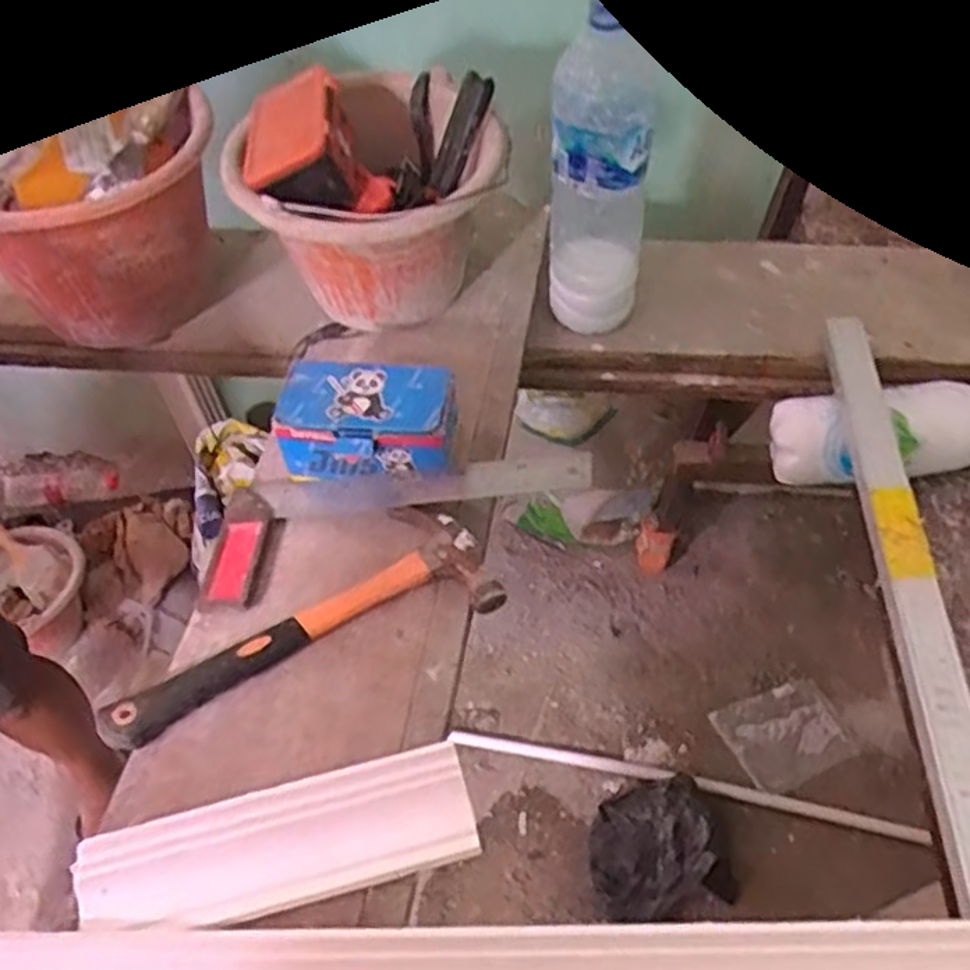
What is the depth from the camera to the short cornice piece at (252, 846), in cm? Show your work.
Opposite edges: (76, 903), (468, 795)
True size across the view ~ 25.0 cm
Size in the image = sqrt((468 - 76)**2 + (903 - 795)**2) = 407 px
Focal length ~ 840 px
Depth = focal length * true size / size in the image = 840 * 25.0 / 407 = 51.6 cm
